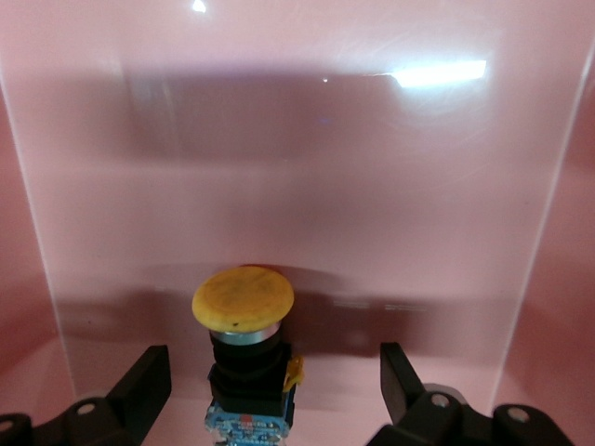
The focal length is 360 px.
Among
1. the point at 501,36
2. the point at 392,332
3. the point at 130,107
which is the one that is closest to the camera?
the point at 501,36

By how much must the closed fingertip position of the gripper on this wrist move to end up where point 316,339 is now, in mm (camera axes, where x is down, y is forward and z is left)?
(-6, 3, -19)

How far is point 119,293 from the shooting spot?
0.172 metres

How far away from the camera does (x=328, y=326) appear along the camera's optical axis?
0.164 meters

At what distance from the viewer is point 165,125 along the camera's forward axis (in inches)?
5.57

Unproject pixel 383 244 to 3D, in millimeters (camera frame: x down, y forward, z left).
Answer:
(8, 147, -34)

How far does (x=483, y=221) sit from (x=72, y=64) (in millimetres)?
171

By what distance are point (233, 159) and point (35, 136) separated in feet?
0.281

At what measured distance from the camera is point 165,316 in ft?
0.567

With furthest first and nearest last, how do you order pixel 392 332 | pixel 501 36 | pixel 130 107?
pixel 392 332 → pixel 130 107 → pixel 501 36

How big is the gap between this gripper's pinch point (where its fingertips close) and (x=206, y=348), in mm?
37

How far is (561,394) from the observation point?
122mm

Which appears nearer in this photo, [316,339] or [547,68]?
[547,68]

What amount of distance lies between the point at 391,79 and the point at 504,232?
0.241ft

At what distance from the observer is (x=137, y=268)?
0.166 m

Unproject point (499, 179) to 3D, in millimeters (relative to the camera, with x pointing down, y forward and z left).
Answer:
(-17, 133, -74)

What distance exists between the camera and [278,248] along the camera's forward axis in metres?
0.154

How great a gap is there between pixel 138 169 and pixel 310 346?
10.9 centimetres

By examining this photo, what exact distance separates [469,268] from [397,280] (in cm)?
2.9

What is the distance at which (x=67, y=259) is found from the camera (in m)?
0.169

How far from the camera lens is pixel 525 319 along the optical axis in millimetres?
143

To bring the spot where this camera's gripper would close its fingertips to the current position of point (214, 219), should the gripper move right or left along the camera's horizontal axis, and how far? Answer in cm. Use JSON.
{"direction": "left", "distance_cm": 2.5}

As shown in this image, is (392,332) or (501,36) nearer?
(501,36)

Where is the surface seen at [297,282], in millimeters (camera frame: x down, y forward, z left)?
(26, 158, 1)

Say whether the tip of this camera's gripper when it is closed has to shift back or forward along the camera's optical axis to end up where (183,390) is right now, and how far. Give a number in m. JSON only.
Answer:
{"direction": "forward", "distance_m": 0.024}

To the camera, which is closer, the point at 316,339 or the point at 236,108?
the point at 236,108

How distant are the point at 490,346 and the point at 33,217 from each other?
0.700 feet
